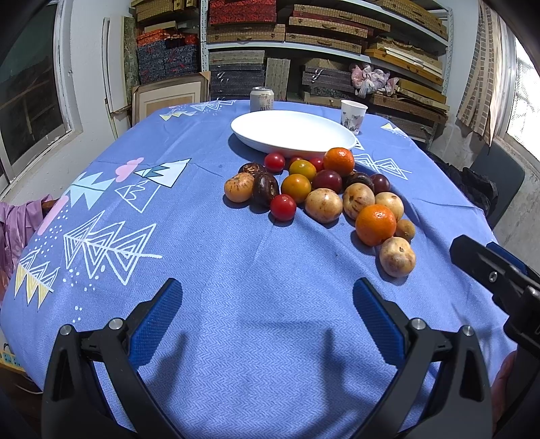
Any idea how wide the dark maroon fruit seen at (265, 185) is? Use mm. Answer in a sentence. A gripper closing on the dark maroon fruit seen at (265, 185) needs an opening of about 32 millimeters.
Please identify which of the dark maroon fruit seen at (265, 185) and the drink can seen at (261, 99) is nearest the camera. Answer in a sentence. Of the two, the dark maroon fruit seen at (265, 185) and the drink can seen at (261, 99), the one nearest the camera is the dark maroon fruit.
